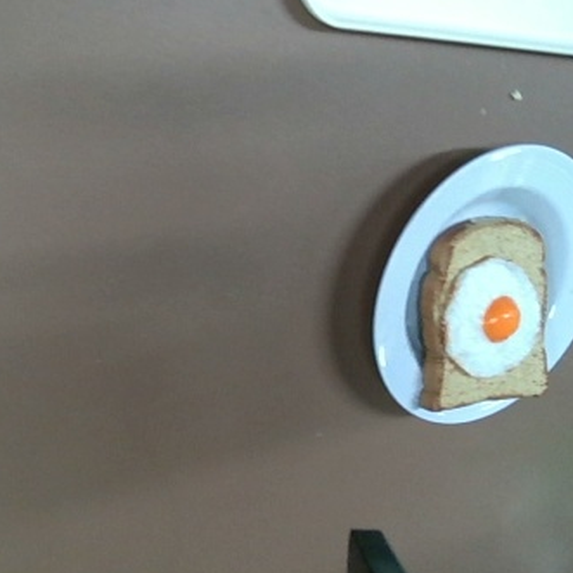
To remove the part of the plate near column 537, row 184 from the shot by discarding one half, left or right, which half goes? right
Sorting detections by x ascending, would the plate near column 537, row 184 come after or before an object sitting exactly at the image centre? after
